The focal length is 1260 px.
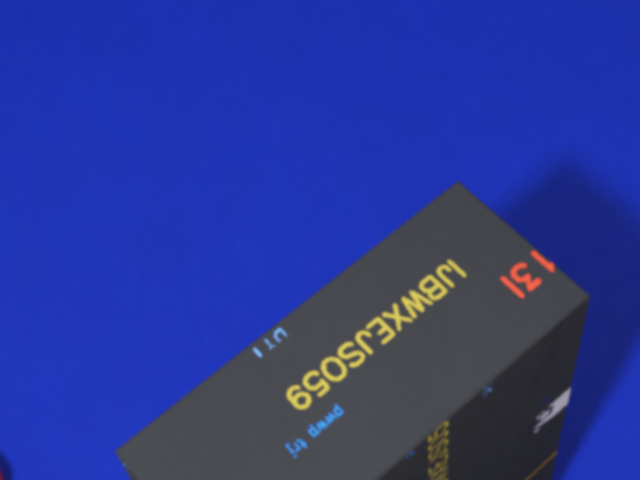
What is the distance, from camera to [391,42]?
722 millimetres

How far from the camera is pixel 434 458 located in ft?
1.313

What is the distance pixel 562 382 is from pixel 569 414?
0.156m

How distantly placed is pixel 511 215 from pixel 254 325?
146mm

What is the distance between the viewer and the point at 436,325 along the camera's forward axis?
0.398 m

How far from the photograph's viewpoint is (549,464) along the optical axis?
519 millimetres

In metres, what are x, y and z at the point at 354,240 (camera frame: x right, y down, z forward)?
(0.018, 0.000, 0.655)

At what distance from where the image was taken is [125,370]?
627mm

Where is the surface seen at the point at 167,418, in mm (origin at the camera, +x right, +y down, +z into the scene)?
(-47, 55, 389)

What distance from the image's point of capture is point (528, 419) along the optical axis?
0.449m

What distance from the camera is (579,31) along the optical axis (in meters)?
0.716

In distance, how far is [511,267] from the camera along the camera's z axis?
0.407 meters

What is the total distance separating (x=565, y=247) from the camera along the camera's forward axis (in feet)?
2.110

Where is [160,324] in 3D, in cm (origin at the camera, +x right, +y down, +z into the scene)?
(-8.0, 4.2, 63.9)
